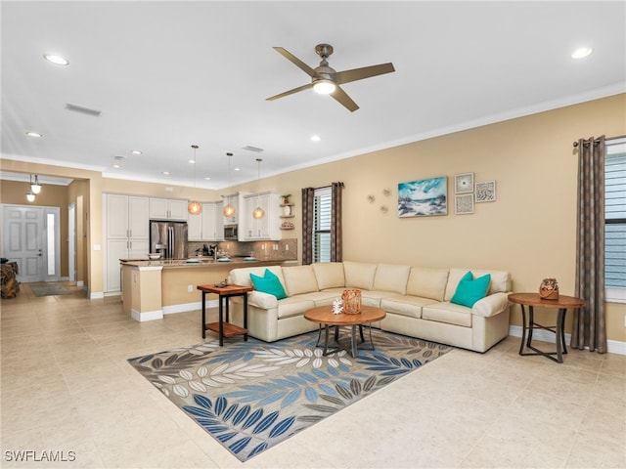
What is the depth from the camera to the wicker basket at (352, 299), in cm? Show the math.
Edge pixels: (351, 288), (351, 314)
Real size across the view ≈ 29.8 cm
Size in the image = 314 - 288 = 26 px
Focal length ≈ 340 px
Depth = focal length × real size / size in the image = 340 × 29.8 / 26 = 389.7 cm
